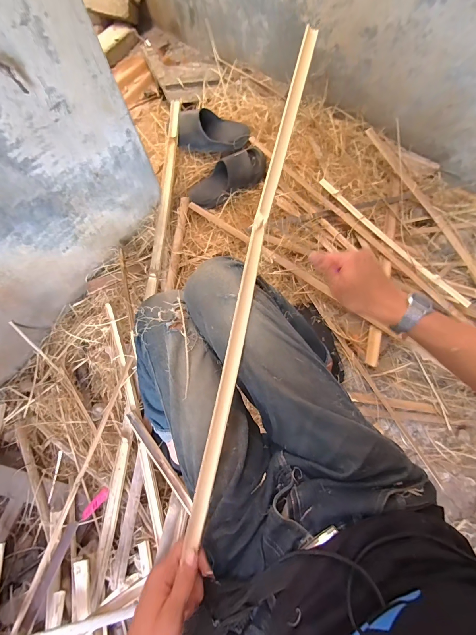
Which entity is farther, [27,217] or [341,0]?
[341,0]

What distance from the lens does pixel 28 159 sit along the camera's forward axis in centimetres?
56.4

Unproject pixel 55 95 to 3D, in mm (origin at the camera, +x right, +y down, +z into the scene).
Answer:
(-348, -423, 538)

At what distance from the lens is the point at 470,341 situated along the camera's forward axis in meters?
0.349

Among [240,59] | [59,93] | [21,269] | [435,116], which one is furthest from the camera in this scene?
[240,59]

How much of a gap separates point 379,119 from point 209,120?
607 millimetres

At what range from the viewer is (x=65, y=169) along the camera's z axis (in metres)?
0.630

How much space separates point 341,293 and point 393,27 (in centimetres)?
92.8

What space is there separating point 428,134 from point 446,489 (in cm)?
108.4

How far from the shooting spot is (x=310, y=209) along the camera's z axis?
913 millimetres

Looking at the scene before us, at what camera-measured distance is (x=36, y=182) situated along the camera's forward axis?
598 millimetres

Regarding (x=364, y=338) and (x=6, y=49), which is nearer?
(x=6, y=49)

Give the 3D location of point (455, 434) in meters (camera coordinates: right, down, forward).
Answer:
(0.576, 0.311, 0.745)

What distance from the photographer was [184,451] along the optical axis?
0.438 metres

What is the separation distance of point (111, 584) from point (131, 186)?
102.7cm

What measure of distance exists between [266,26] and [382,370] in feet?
4.065

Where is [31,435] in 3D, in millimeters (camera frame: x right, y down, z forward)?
(-599, 343, 817)

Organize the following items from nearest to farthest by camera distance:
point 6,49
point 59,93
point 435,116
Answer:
point 6,49, point 59,93, point 435,116

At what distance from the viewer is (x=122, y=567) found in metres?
0.683

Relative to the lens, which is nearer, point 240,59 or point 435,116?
point 435,116

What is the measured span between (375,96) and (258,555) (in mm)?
1293

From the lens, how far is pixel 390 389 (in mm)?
792

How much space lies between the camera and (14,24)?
43.7 centimetres
